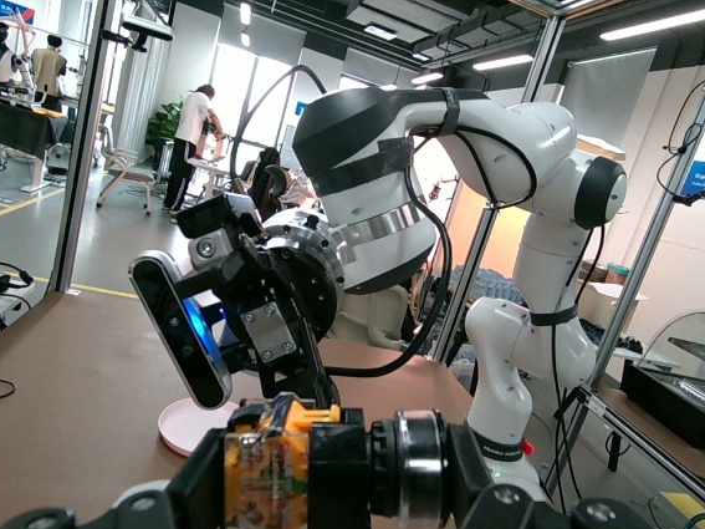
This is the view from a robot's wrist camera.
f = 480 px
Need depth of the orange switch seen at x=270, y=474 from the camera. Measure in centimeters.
Roughly 13.7cm from the viewpoint.
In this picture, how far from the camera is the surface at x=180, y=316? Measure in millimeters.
I'd estimate 315mm.
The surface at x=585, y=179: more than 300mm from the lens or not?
yes
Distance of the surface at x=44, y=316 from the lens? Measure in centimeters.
Somewhere near 118.8cm.
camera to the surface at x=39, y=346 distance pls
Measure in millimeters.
Looks like 1056mm.
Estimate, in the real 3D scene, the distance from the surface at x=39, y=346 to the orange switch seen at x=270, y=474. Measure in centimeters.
Estimated: 113.2cm.
